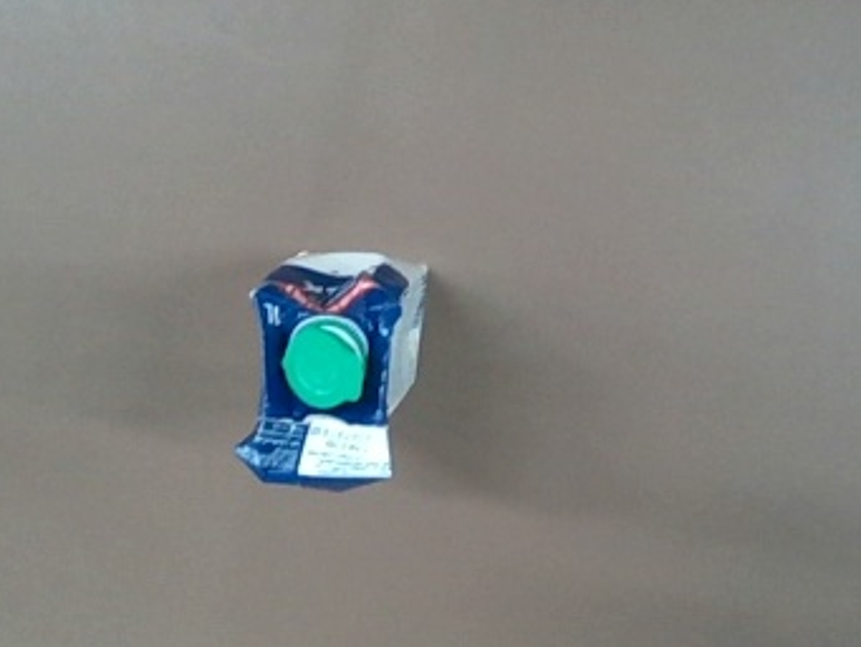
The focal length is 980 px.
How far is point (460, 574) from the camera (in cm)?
59.3
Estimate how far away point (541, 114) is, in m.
0.55
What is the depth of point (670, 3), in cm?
53.3
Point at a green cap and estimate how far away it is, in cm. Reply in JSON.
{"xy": [324, 360], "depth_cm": 37.0}
